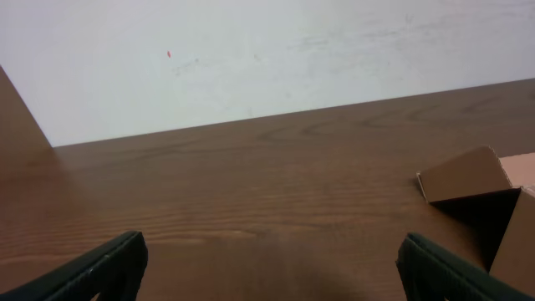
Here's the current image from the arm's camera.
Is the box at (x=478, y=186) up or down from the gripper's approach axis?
down
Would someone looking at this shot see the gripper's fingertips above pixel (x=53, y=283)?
yes
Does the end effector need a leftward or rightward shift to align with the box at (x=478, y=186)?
right
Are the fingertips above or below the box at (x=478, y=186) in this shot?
below
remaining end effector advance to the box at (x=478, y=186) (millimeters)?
132
